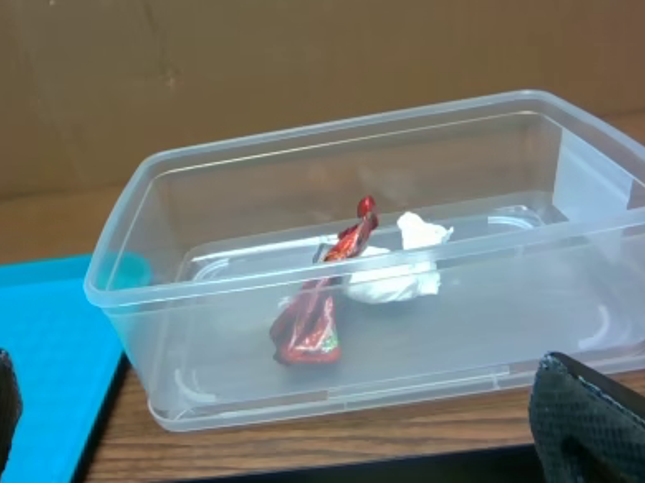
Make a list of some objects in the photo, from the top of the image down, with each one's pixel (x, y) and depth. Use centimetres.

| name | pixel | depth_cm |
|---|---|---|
| white crumpled tissue | [394, 283] | 26.4 |
| red plastic wrapper | [305, 333] | 27.9 |

